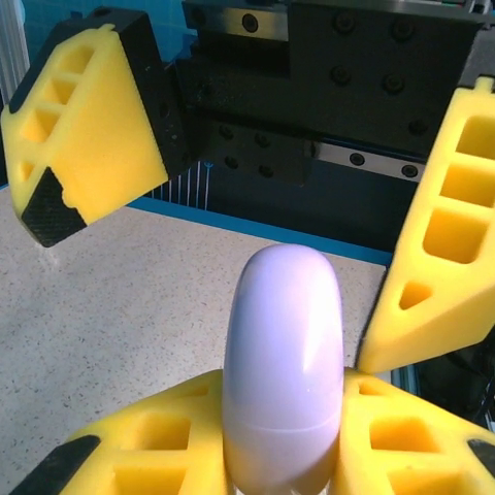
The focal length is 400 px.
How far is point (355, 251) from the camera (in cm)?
72.7
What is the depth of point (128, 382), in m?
0.418
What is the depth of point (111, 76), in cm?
12.0
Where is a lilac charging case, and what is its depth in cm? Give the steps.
Location: (282, 402)
Edges: (224, 369), (342, 369)
Span in the image = 342 − 224 = 118 px
True span ≈ 1.8 cm
Depth = focal length × true span / span in the image = 400 × 1.8 / 118 = 6.1 cm
